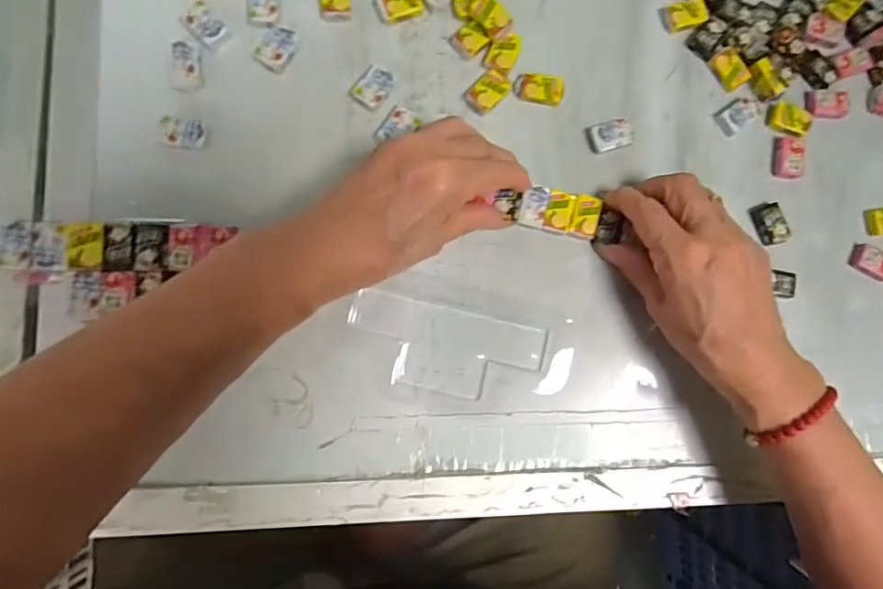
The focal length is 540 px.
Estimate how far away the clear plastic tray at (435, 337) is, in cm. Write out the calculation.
Edges: (347, 322), (540, 370)
Physical span ≈ 11.9 cm
Span in the image = √((540 - 347)² + (370 - 322)²) = 199 px
Depth = focal length × physical span / span in the image = 540 × 11.9 / 199 = 32.3 cm
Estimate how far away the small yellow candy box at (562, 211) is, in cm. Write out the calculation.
Edges: (563, 191), (555, 230)
Physical span ≈ 2.5 cm
Span in the image = √((563 - 555)² + (230 - 191)²) = 40 px
Depth = focal length × physical span / span in the image = 540 × 2.5 / 40 = 33.8 cm
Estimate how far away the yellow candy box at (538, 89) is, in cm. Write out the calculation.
Edges: (513, 83), (564, 93)
Physical span ≈ 3.3 cm
Span in the image = √((564 - 513)² + (93 - 83)²) = 52 px
Depth = focal length × physical span / span in the image = 540 × 3.3 / 52 = 34.3 cm
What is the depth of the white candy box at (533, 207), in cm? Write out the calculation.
Edges: (538, 186), (526, 226)
Physical span ≈ 2.6 cm
Span in the image = √((538 - 526)² + (226 - 186)²) = 42 px
Depth = focal length × physical span / span in the image = 540 × 2.6 / 42 = 33.4 cm
